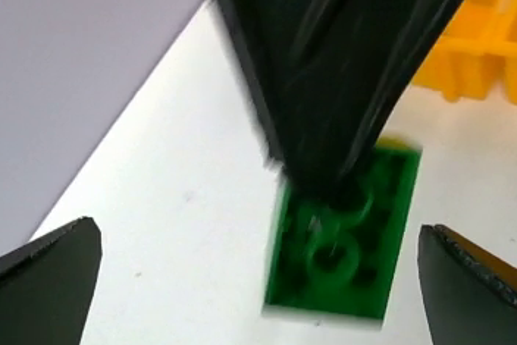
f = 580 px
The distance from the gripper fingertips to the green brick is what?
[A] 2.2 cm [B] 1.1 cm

[A] 2.2 cm

